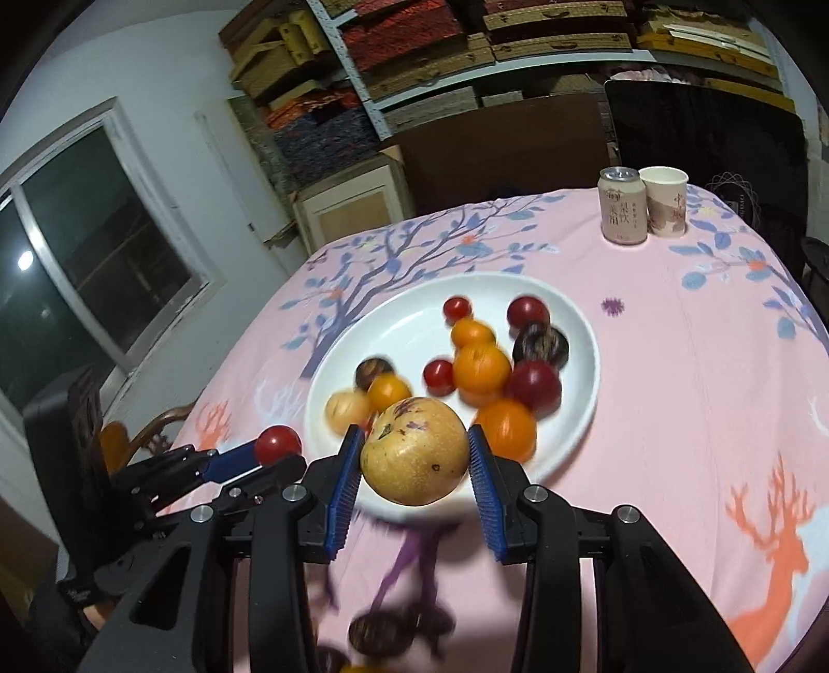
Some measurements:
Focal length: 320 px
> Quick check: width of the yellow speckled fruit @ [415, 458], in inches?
Close to 1.4 inches.
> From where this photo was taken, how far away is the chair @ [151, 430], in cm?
65.7 centimeters from the camera.
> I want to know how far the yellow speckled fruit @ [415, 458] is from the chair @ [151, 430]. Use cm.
~96.5 centimeters
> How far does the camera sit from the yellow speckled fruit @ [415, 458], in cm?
Depth: 9.5 centimeters.
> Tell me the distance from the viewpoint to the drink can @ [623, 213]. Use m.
Roughly 0.298 meters from the viewpoint.
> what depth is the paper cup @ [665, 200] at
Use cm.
It's about 26.8 centimeters away.
